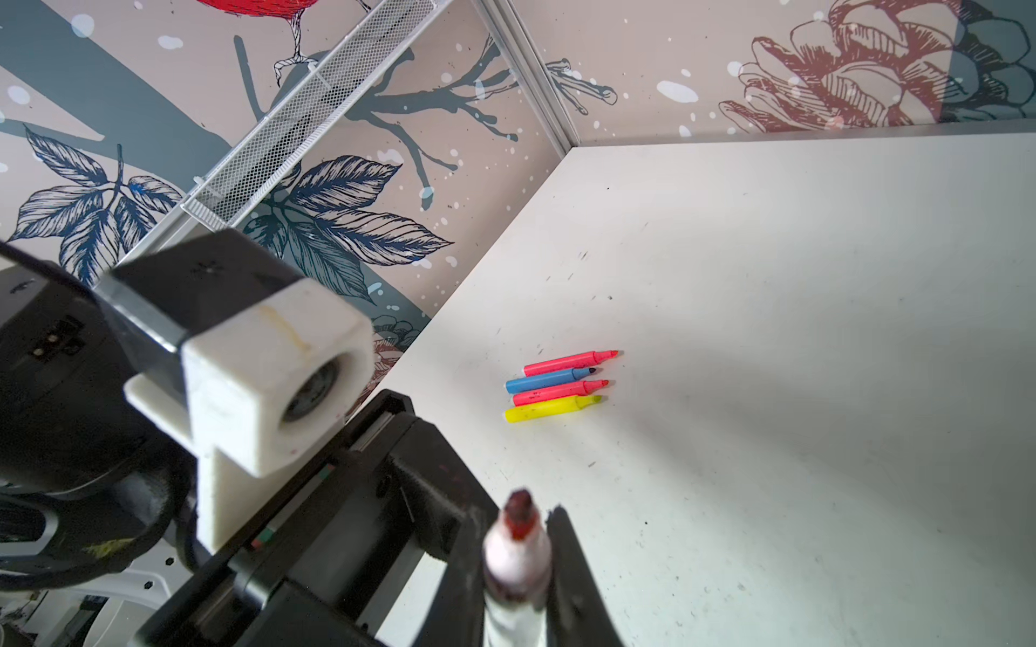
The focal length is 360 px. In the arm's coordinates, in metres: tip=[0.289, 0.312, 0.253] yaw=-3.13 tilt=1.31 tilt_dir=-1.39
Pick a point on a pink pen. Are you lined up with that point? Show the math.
Pink pen: pixel (591, 358)
Going straight down, the gripper lands at: (709, 635)
Gap right in the image ≈ -0.039 m
Gap up in the image ≈ 0.226 m
Image right, in the arm's axes = (cos(yaw), sin(yaw)) = (cos(-3.13), sin(-3.13)) = (-1.000, -0.012)
Image up, in the arm's axes = (-sin(yaw), cos(yaw)) = (0.012, -1.000)
Move = gap right × image right + gap up × image up = -0.039 × (-1.000, -0.012) + 0.226 × (0.012, -1.000) = (0.042, -0.226) m
New position = tip + move = (0.289, 0.312) + (0.042, -0.226) = (0.331, 0.086) m
Distance to move = √(0.042² + (-0.226)²) = 0.230 m
Lined up (within 0.02 m)? 0.230 ≥ 0.02, so no
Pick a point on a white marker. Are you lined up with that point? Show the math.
White marker: pixel (516, 546)
Going straight down, the gripper lands at: (709, 635)
Gap right in the image ≈ 0.015 m (measured parallel to the ground, though from here the point appears left of the landing spot)
Gap up in the image ≈ -0.012 m (measured parallel to the ground, though from here the point appears above the landing spot)
Image right, in the arm's axes = (cos(yaw), sin(yaw)) = (cos(-3.13), sin(-3.13)) = (-1.000, -0.012)
Image up, in the arm's axes = (-sin(yaw), cos(yaw)) = (0.012, -1.000)
Move = gap right × image right + gap up × image up = 0.015 × (-1.000, -0.012) + (-0.012) × (0.012, -1.000) = (-0.015, 0.012) m
New position = tip + move = (0.289, 0.312) + (-0.015, 0.012) = (0.274, 0.324) m
Distance to move = √((-0.015)² + 0.012²) = 0.019 m
Lined up (within 0.02 m)? 0.019 < 0.02, so yes
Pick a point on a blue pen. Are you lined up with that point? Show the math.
Blue pen: pixel (556, 378)
Going straight down, the gripper lands at: (709, 635)
Gap right in the image ≈ -0.085 m
Gap up in the image ≈ 0.220 m
Image right, in the arm's axes = (cos(yaw), sin(yaw)) = (cos(-3.13), sin(-3.13)) = (-1.000, -0.012)
Image up, in the arm's axes = (-sin(yaw), cos(yaw)) = (0.012, -1.000)
Move = gap right × image right + gap up × image up = -0.085 × (-1.000, -0.012) + 0.220 × (0.012, -1.000) = (0.088, -0.219) m
New position = tip + move = (0.289, 0.312) + (0.088, -0.219) = (0.377, 0.093) m
Distance to move = √(0.088² + (-0.219)²) = 0.236 m
Lined up (within 0.02 m)? 0.236 ≥ 0.02, so no
